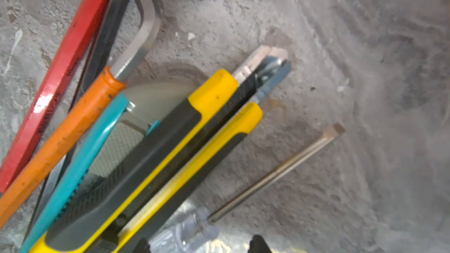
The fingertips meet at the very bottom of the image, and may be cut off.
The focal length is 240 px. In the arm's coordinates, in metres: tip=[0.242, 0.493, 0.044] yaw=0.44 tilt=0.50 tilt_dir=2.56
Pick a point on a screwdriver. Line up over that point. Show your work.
Screwdriver: pixel (184, 237)
Spot straight below the gripper: (207, 217)
Offset right in the picture ≈ -0.012 m
Offset up in the picture ≈ -0.012 m
Picture right, in the arm's axes = (cos(yaw), sin(yaw)) = (cos(0.44), sin(0.44)) = (0.905, 0.426)
Picture up, in the arm's axes = (-sin(yaw), cos(yaw)) = (-0.426, 0.905)
Move = offset right × picture right + offset up × picture up = -0.012 × (0.905, 0.426) + (-0.012) × (-0.426, 0.905) = (-0.006, -0.016) m
New position = tip + move = (0.242, 0.493) + (-0.006, -0.016) = (0.236, 0.477) m
Length of the move = √((-0.006)² + (-0.016)²) = 0.017 m
Lined up before moving (within 0.02 m)? 0.017 < 0.02, so yes
